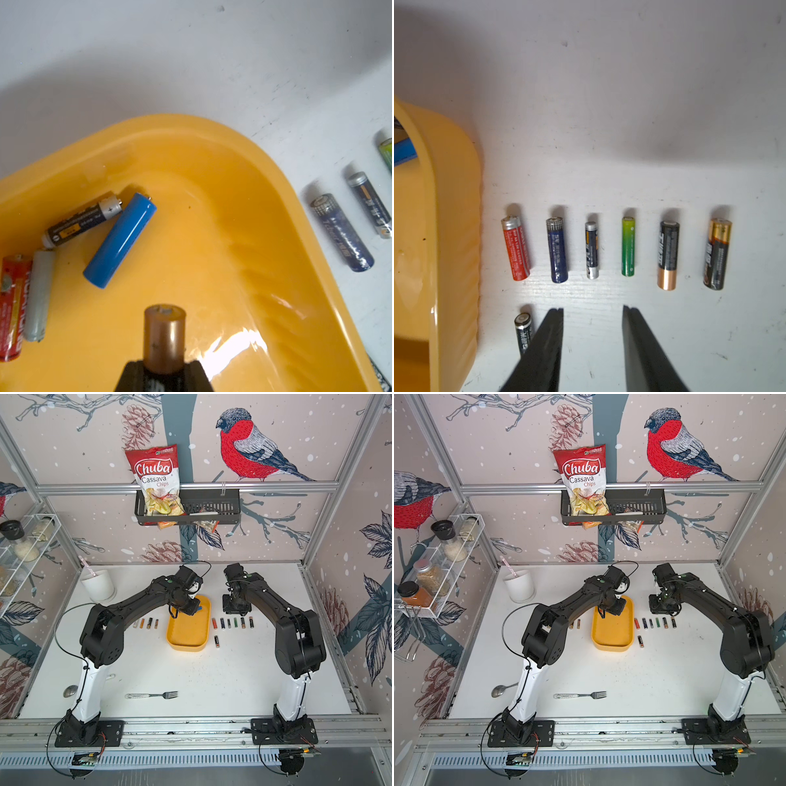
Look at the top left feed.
how far ahead along the gripper direction is the pale grey battery at 38,295
A. 3.3 inches B. 6.3 inches C. 12.1 inches D. 1.7 inches
D.
Camera frame question: should the TCP go up or down to point at the copper-ended battery at 164,332?
A. up B. down
A.
I need to know whether the blue battery at 120,239 is less than 3 inches from the hand's fingertips.
A. Yes B. No
A.
